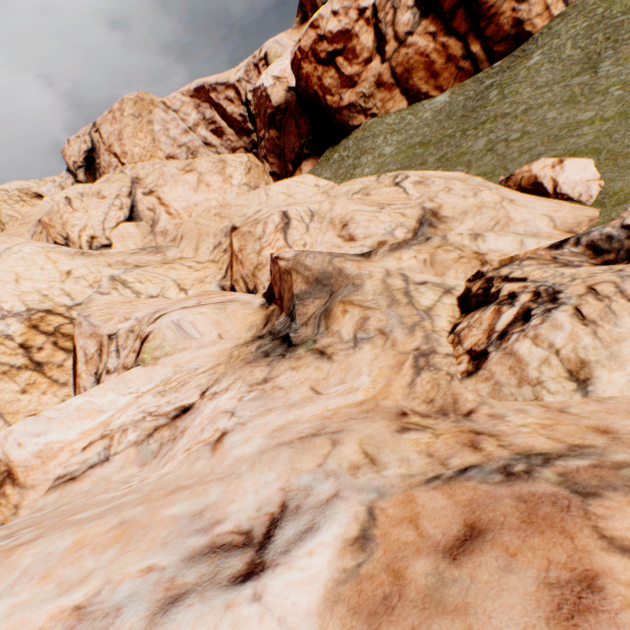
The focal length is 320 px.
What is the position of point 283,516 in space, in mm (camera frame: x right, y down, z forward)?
(-296, 1864, 2916)

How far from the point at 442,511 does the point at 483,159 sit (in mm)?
20087

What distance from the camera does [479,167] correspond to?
1727cm

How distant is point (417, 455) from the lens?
350 centimetres

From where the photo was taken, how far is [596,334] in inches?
159

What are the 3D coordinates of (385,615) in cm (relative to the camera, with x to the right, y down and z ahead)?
(39, 169, 177)

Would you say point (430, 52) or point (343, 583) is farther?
point (430, 52)

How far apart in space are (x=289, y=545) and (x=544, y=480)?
79.7 inches

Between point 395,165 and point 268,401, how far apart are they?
948 inches

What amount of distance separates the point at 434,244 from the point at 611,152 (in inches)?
370

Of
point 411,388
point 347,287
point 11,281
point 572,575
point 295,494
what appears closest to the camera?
point 572,575

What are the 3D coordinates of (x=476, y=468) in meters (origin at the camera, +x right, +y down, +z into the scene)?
(1.45, 1.37, 2.82)

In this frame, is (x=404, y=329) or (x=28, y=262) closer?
(x=404, y=329)

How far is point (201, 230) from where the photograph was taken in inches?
858

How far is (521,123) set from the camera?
17859mm

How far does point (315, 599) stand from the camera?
203 cm

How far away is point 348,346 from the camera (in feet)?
23.1

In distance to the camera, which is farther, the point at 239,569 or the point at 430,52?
the point at 430,52

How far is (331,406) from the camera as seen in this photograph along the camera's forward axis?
5.37 m

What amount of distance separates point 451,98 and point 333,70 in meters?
13.1

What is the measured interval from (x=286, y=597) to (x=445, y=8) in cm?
3909

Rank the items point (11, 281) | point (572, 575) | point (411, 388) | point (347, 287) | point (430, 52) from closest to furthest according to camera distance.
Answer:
point (572, 575) → point (411, 388) → point (347, 287) → point (11, 281) → point (430, 52)

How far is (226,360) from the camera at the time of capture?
29.7 feet
